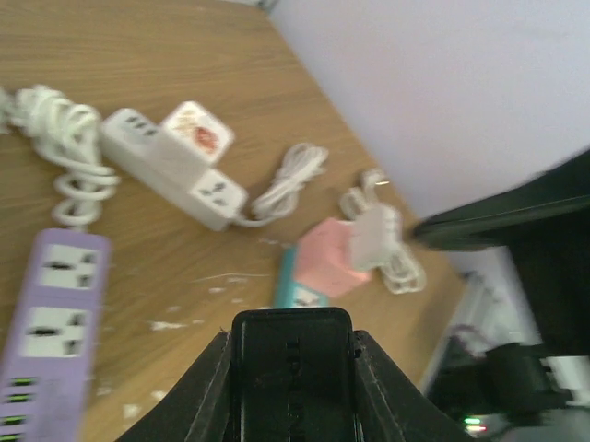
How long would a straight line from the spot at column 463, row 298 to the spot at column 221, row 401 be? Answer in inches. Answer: 26.8 in
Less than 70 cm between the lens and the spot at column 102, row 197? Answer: yes
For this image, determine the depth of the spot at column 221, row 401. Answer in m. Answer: 0.072 m
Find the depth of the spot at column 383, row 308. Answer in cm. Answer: 51.5 cm
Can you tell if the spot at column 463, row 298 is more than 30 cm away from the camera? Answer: yes
